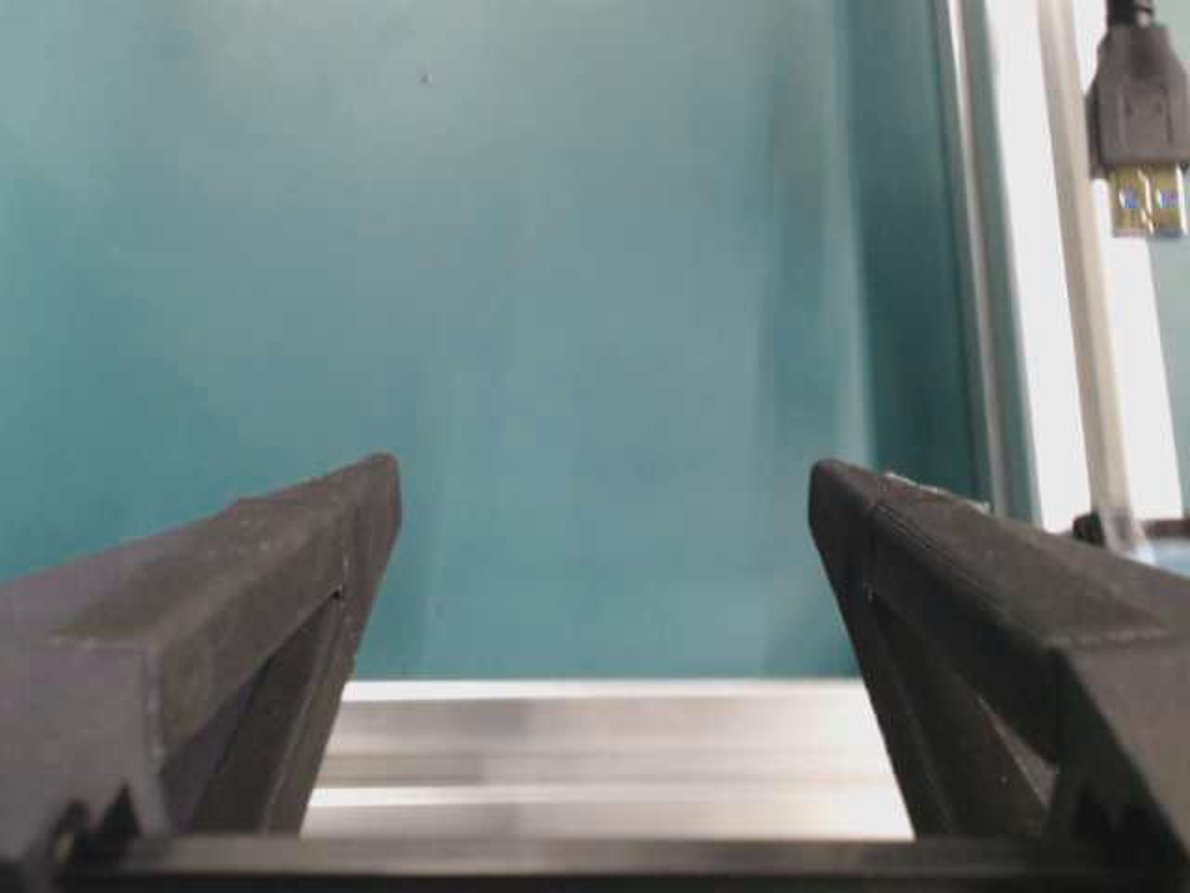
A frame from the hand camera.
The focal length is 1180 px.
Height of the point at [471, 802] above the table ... 2.5 centimetres
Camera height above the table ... 24.2 centimetres
